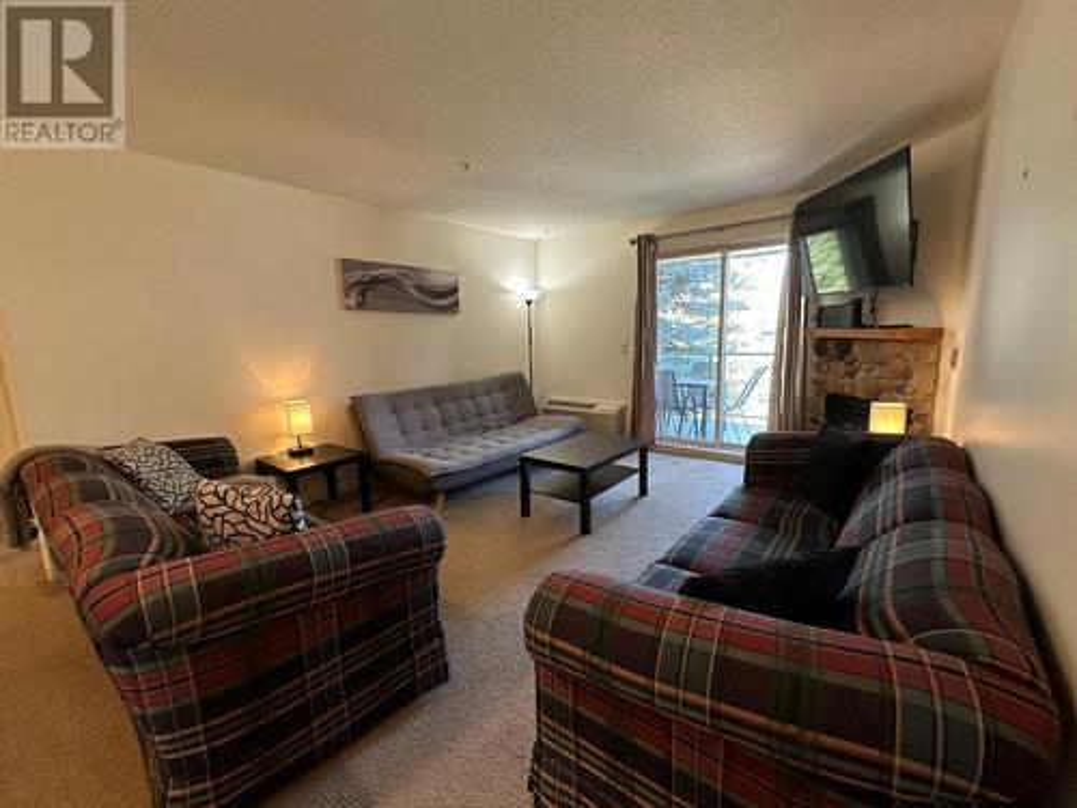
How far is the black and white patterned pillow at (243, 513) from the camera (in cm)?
151.7
